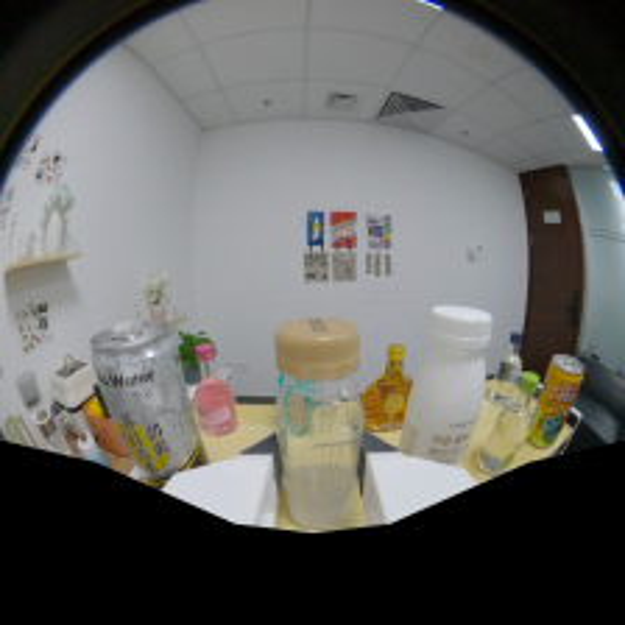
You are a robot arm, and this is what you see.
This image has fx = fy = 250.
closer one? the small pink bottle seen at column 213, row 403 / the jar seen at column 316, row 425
the jar

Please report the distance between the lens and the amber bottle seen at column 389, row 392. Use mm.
~227mm

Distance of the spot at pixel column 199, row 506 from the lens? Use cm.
~5.0cm

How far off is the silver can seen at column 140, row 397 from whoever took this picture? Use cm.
~9.0cm

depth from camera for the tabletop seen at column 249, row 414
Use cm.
~27.1cm

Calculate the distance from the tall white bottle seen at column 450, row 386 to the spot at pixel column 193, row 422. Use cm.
~15.2cm

